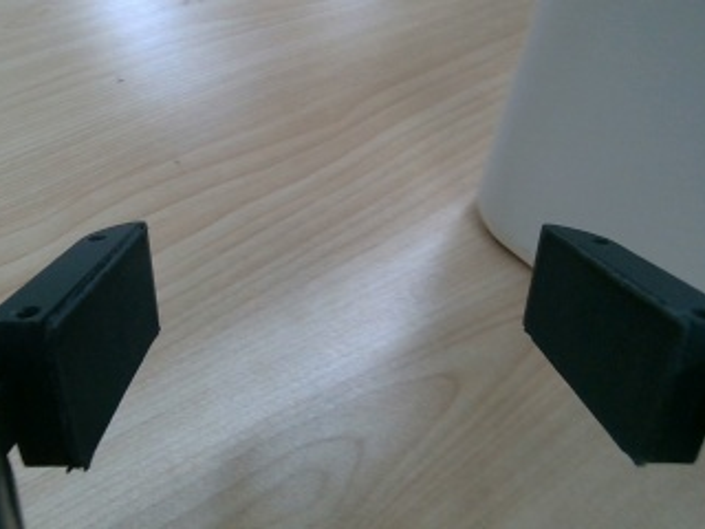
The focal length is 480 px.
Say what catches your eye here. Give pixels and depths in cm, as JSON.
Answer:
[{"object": "tub", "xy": [640, 120], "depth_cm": 12.9}]

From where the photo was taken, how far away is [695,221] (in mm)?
123

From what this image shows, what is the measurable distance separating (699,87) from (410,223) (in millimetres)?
97

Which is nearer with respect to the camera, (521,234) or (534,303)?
(534,303)

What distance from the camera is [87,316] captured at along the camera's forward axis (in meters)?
0.07

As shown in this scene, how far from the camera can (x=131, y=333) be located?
9.0 cm

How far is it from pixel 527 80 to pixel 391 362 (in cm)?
9.6

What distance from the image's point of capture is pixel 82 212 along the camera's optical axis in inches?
7.34

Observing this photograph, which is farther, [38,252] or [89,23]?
[89,23]

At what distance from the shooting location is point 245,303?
0.17 metres

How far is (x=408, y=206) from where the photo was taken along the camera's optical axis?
0.642ft

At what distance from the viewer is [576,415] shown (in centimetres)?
15.2

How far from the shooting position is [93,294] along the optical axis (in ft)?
0.25

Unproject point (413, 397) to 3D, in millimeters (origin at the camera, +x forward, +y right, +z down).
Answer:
(152, 19, 42)

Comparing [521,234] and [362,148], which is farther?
[362,148]

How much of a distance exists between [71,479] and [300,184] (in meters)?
0.13

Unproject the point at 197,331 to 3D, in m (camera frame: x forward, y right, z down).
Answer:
(0.161, -0.054, 0.023)

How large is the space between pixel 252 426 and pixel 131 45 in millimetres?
218
